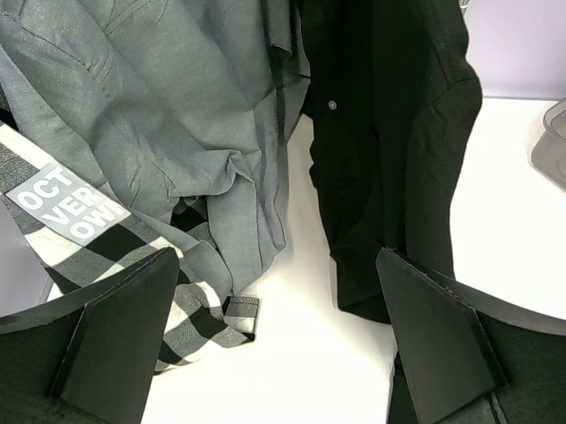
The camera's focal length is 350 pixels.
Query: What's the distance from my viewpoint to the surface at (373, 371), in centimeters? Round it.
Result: ~41 centimeters
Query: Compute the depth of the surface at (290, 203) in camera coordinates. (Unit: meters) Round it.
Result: ~0.54 meters
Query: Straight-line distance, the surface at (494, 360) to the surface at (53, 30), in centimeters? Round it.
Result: ~27 centimeters
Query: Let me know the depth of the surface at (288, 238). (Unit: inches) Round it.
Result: ~20 inches
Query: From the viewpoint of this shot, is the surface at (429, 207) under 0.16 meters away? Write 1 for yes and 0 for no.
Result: 0
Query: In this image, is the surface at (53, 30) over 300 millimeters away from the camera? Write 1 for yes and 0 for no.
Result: 0
